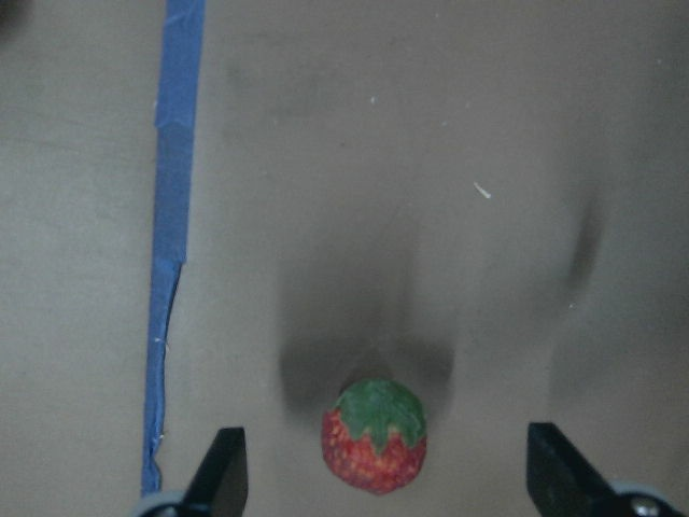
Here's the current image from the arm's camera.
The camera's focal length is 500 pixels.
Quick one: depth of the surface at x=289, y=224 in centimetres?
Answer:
Close to 14.9 centimetres.
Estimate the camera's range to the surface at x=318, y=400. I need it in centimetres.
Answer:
Somewhere near 16.8 centimetres.
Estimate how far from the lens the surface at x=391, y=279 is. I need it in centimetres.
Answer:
Estimated at 15.5 centimetres.
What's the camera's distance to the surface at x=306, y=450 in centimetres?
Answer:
It's 17.4 centimetres away.
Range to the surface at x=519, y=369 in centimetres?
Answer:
Approximately 16.6 centimetres.
